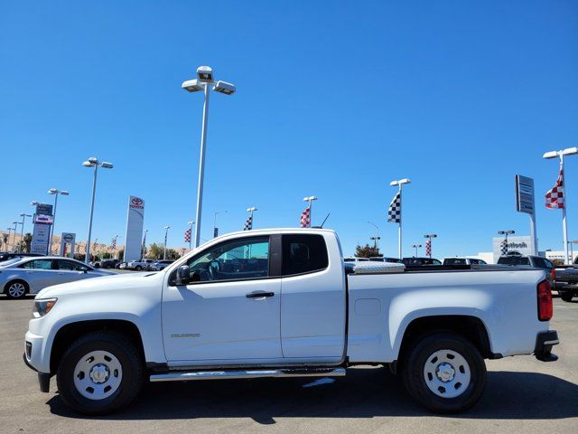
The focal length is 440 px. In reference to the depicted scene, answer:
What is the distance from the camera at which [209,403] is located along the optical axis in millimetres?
4996

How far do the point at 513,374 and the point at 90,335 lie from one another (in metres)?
5.81

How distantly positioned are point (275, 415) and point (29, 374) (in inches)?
151

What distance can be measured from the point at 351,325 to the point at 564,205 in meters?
26.2

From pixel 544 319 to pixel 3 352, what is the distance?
27.1 feet

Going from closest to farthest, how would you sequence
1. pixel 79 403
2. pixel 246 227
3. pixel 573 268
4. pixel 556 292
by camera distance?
pixel 79 403 → pixel 573 268 → pixel 556 292 → pixel 246 227

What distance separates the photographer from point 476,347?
4898mm

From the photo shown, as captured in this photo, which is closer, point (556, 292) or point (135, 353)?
point (135, 353)

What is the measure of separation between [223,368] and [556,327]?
955 cm

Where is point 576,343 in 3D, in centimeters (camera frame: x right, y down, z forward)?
(575, 252, 871)

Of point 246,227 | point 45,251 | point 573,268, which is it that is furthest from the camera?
point 45,251

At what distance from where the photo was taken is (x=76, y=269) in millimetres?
15930

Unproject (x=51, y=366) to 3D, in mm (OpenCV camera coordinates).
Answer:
(-2572, 1622, 4730)

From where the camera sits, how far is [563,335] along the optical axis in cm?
954

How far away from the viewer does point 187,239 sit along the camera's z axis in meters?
55.9

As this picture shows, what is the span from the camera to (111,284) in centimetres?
480

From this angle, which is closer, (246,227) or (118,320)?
(118,320)

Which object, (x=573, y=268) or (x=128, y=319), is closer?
(x=128, y=319)

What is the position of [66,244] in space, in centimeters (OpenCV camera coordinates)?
(-2502, 310, 4900)

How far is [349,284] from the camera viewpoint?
187 inches

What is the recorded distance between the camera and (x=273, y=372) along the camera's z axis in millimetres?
4484

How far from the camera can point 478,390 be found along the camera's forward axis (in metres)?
4.58

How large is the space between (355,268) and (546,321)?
2161 mm
